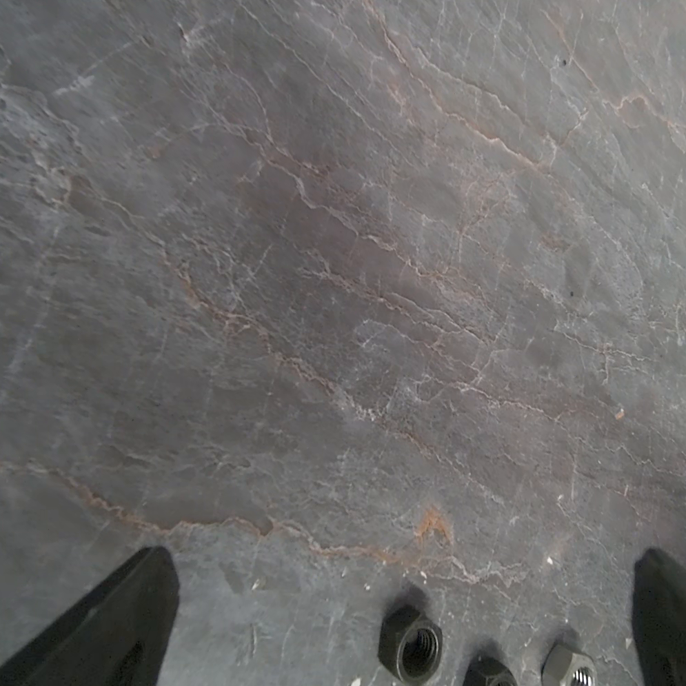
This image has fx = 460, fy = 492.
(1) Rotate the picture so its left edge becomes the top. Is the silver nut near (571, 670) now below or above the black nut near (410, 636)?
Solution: below
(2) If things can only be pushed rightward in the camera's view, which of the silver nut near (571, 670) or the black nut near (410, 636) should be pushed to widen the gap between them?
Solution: the silver nut
